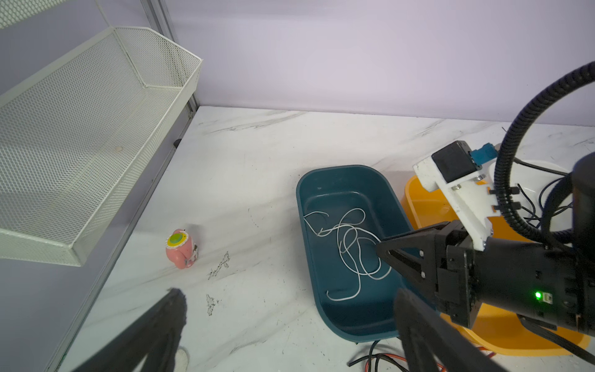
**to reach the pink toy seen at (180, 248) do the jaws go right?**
no

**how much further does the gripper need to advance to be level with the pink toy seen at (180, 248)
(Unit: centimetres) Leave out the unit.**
17.4

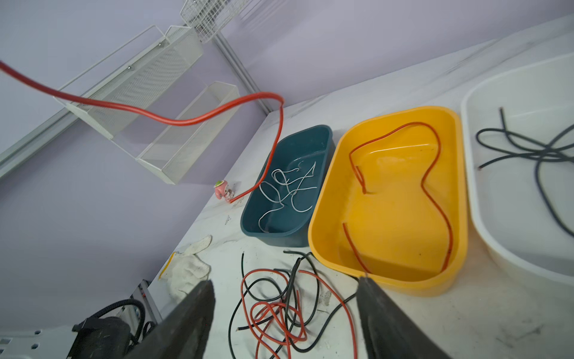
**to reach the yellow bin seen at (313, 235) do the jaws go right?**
yes

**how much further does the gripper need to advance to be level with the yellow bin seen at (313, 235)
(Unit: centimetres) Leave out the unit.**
14.3

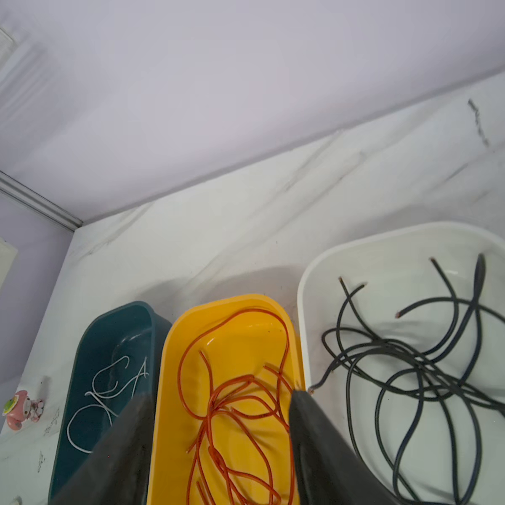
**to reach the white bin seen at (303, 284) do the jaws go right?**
yes

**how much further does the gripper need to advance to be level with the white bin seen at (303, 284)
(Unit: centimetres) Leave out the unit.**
16.9

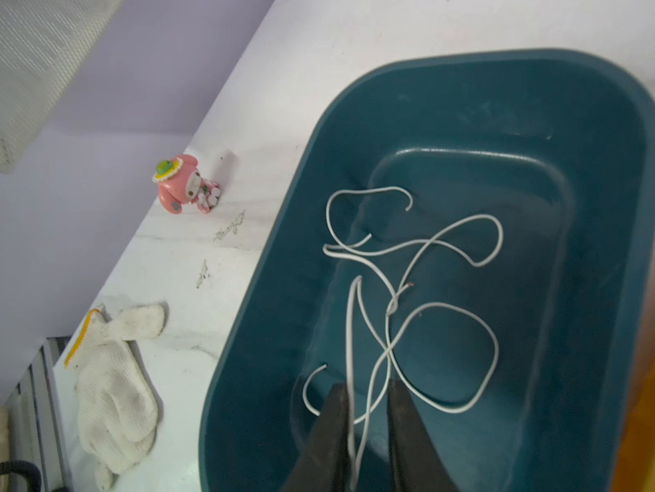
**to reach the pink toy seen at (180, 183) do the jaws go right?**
no

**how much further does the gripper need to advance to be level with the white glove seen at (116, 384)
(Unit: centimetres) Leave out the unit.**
12.5

